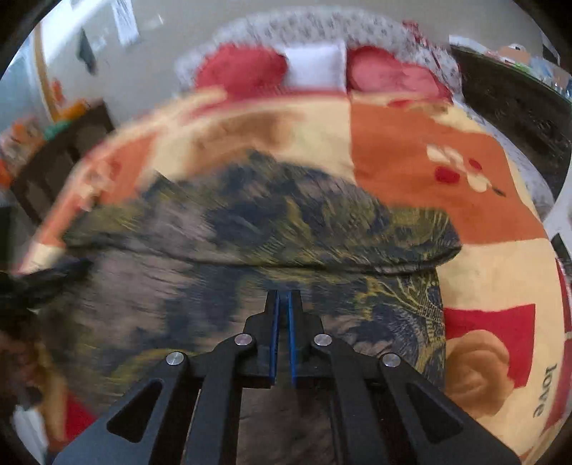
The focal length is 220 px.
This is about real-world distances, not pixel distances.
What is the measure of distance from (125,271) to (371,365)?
22.5 centimetres

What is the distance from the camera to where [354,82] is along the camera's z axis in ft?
2.033

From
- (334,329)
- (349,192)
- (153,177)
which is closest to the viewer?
(334,329)

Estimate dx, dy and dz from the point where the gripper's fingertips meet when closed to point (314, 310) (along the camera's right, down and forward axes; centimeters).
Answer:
(1.7, 0.8, 0.5)

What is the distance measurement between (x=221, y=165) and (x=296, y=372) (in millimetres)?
238

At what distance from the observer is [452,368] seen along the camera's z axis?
4.88 inches

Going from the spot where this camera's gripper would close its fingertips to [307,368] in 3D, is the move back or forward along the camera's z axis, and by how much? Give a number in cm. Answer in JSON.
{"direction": "back", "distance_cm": 6.1}

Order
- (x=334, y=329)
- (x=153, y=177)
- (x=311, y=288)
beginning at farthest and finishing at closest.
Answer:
(x=153, y=177)
(x=311, y=288)
(x=334, y=329)

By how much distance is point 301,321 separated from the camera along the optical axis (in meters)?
0.093

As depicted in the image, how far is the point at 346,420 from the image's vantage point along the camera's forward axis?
0.042 meters

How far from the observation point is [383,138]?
23.7 cm

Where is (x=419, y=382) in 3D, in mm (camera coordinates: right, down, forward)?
(43, 46, 51)

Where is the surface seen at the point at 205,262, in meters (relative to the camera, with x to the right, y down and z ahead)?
(-0.065, 0.018, 0.169)

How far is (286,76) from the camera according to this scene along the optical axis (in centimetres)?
57.6

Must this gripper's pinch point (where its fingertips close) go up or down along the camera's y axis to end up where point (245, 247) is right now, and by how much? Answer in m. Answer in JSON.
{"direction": "up", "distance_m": 0.031}

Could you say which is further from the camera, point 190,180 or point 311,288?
point 190,180

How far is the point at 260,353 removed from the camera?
7.4 cm

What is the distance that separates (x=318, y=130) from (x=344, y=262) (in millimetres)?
174

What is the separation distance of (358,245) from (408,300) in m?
0.053

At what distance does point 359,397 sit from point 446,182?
0.824 feet

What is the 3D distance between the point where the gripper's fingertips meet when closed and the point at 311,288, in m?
0.022

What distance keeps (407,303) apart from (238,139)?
254mm

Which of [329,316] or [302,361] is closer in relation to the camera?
[302,361]

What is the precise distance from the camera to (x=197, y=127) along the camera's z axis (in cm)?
29.2

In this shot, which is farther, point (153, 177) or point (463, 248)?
point (153, 177)

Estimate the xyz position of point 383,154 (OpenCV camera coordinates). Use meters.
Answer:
(0.116, -0.102, 0.232)

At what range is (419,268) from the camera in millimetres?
136
